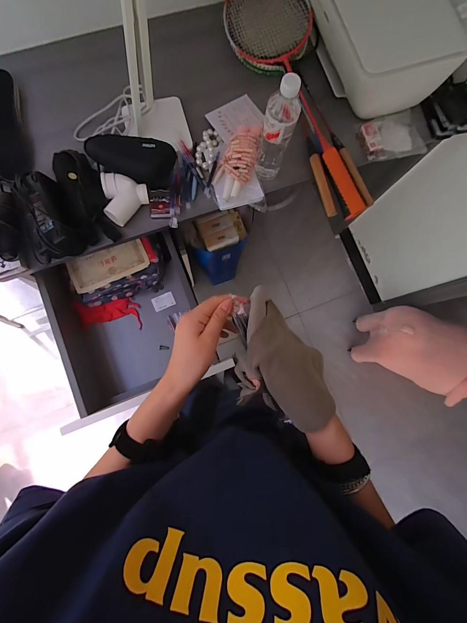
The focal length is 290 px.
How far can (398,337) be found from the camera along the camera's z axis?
111.8 centimetres

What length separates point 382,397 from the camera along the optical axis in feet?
4.696

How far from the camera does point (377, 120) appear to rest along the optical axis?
0.724 m

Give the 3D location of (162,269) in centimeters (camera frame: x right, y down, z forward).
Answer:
(-20.6, -12.4, 85.3)

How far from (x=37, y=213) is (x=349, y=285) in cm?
133.8

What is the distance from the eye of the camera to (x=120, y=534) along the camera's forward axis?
0.740 ft

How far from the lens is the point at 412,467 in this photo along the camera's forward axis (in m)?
1.464

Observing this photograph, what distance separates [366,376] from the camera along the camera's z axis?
4.740ft

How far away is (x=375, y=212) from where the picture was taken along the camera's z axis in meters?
1.257

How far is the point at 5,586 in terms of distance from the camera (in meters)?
0.182

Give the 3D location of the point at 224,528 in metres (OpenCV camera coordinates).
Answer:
(-0.008, 0.179, 0.241)

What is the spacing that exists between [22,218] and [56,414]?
1028mm

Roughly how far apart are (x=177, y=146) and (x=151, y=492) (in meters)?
0.673

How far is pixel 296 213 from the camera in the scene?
1464 millimetres

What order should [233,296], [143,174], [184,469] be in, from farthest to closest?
[143,174]
[233,296]
[184,469]

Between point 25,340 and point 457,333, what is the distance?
72.16 inches

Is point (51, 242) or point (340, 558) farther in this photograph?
point (51, 242)

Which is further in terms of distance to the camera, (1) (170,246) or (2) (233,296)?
(1) (170,246)

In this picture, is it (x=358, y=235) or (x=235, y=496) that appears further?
(x=358, y=235)

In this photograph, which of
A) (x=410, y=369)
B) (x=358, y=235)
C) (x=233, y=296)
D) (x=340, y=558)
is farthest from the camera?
(x=358, y=235)

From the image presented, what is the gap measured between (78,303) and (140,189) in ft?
1.197

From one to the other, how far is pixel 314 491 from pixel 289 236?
1.332 meters

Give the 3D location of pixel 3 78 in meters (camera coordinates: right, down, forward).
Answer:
(-0.516, -0.524, 0.656)
